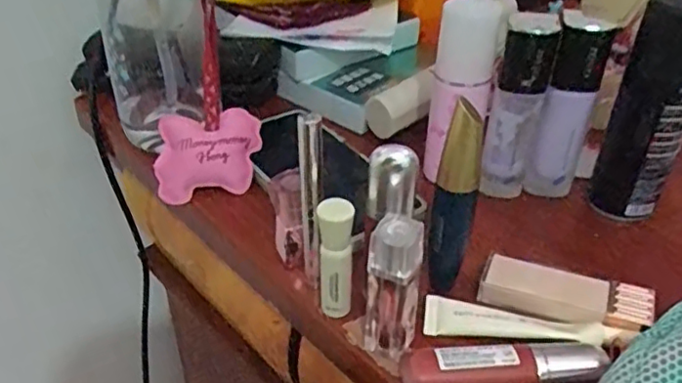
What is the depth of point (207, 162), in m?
0.455
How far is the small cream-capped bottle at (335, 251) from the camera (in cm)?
34.3
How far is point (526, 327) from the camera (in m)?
0.344
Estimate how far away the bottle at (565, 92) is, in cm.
42.1
